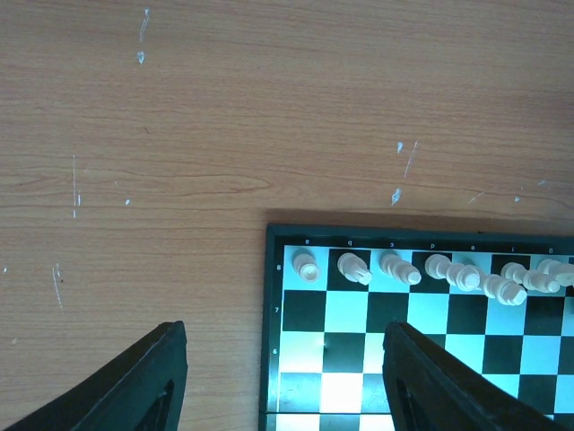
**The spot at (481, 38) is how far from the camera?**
roughly 27cm

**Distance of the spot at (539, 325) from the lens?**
roughly 27cm

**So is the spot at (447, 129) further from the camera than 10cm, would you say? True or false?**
true

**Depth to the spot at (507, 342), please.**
roughly 27cm

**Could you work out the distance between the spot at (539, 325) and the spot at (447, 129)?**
roughly 17cm

